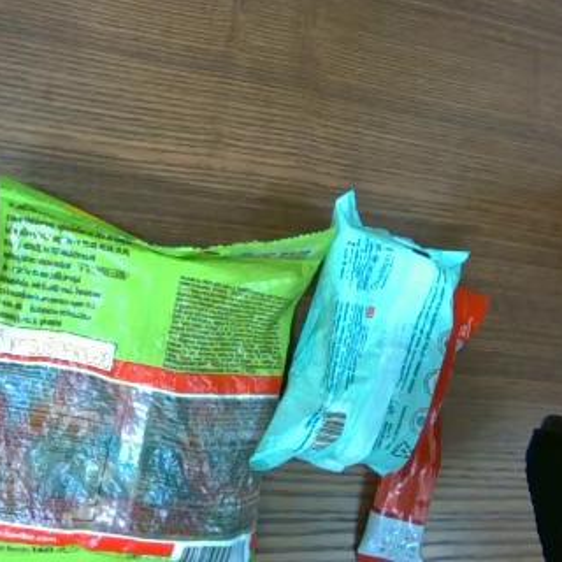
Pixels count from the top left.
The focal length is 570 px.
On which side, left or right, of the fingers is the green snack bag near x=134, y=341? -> Left.
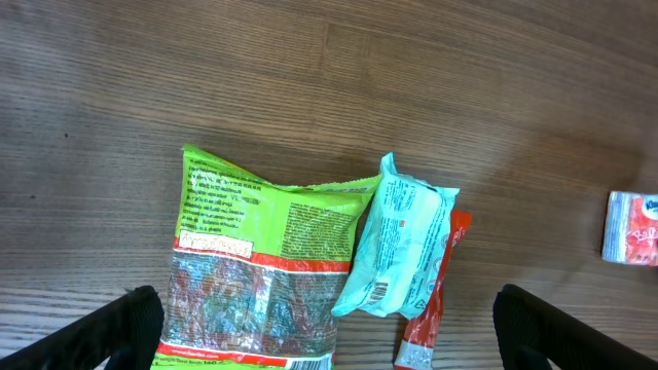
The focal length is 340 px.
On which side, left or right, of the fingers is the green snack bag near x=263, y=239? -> Left.
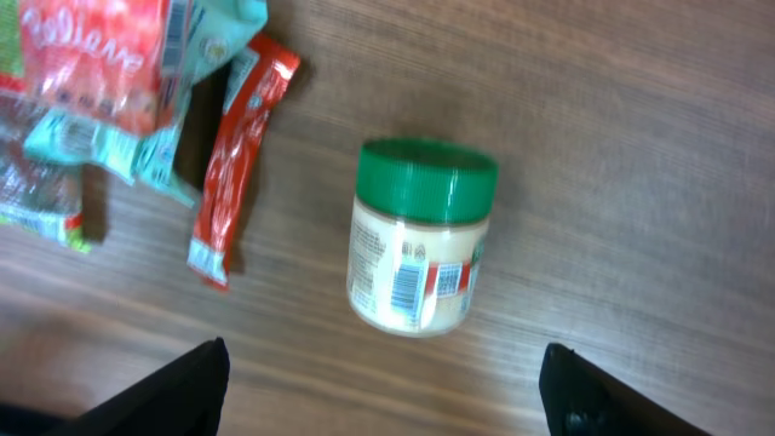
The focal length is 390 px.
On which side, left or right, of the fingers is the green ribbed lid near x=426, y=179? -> Right.
